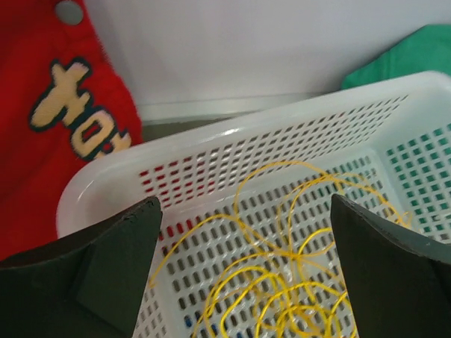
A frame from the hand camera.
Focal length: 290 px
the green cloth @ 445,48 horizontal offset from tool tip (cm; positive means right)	+23.3
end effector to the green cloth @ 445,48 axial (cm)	24.1
